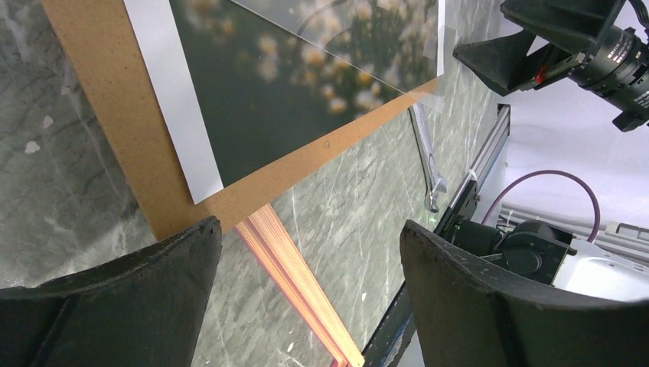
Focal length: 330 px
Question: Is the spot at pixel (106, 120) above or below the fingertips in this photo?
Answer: above

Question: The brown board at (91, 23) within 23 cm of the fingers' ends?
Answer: yep

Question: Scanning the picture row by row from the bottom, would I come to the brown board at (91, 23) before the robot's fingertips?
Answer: nope

